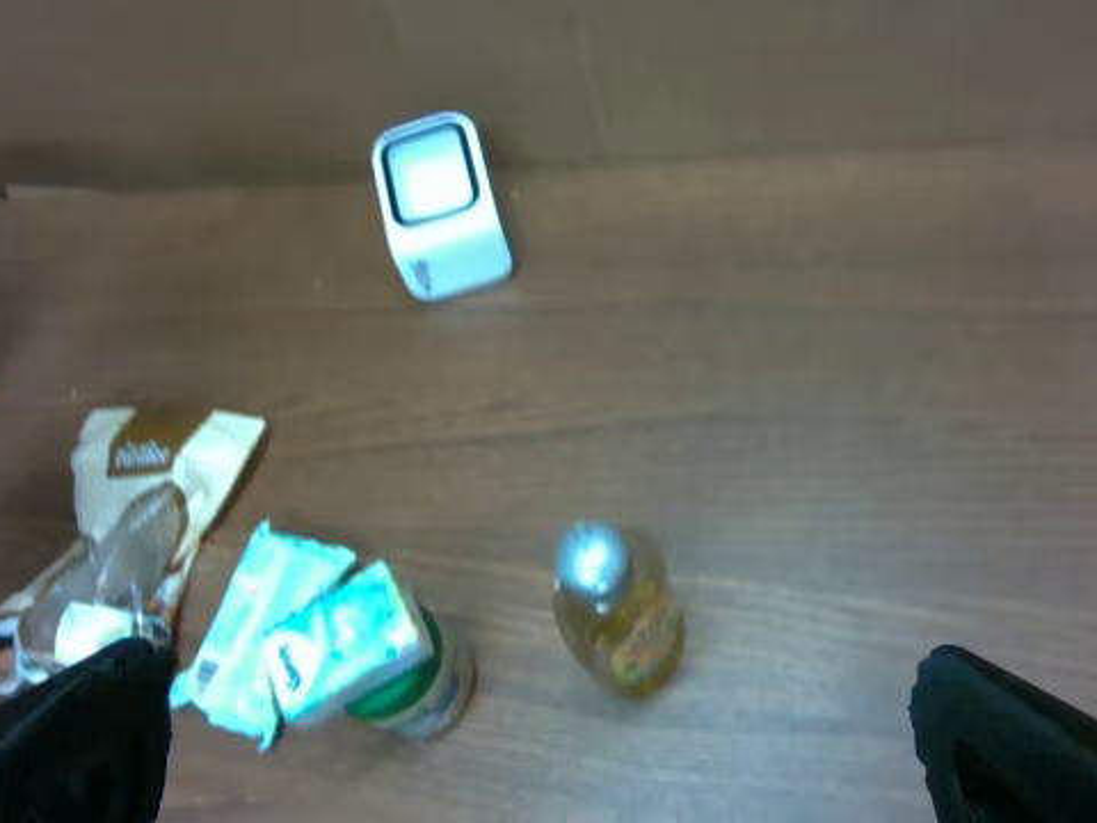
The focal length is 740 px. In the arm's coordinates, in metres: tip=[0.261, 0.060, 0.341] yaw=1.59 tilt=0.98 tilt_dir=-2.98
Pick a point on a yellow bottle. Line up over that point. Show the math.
Yellow bottle: at (620, 618)
Spot straight below the gripper: (693, 810)
Gap right in the picture: about -0.020 m
Gap up in the picture: about 0.069 m
Picture right, in the arm's axes = (cos(yaw), sin(yaw)) = (cos(1.59), sin(1.59)) = (-0.019, 1.000)
Picture up, in the arm's axes = (-sin(yaw), cos(yaw)) = (-1.000, -0.019)
Move = gap right * picture right + gap up * picture up = -0.020 * (-0.019, 1.000) + 0.069 * (-1.000, -0.019) = (-0.069, -0.021) m
Target = tip + move = (0.261, 0.060) + (-0.069, -0.021) = (0.192, 0.039) m
Distance to move = sqrt((-0.069)^2 + (-0.021)^2) = 0.072 m
Lined up before the move (within 0.02 m)? 0.072 >= 0.02, so no
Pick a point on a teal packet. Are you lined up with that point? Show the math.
Teal packet: at (295, 568)
Spot straight below the gripper: (693, 810)
Gap right in the picture: about -0.244 m
Gap up in the picture: about 0.139 m
Picture right, in the arm's axes = (cos(yaw), sin(yaw)) = (cos(1.59), sin(1.59)) = (-0.019, 1.000)
Picture up, in the arm's axes = (-sin(yaw), cos(yaw)) = (-1.000, -0.019)
Move = gap right * picture right + gap up * picture up = -0.244 * (-0.019, 1.000) + 0.139 * (-1.000, -0.019) = (-0.134, -0.247) m
Target = tip + move = (0.261, 0.060) + (-0.134, -0.247) = (0.127, -0.187) m
Distance to move = sqrt((-0.134)^2 + (-0.247)^2) = 0.281 m
Lined up (within 0.02 m)? 0.281 >= 0.02, so no
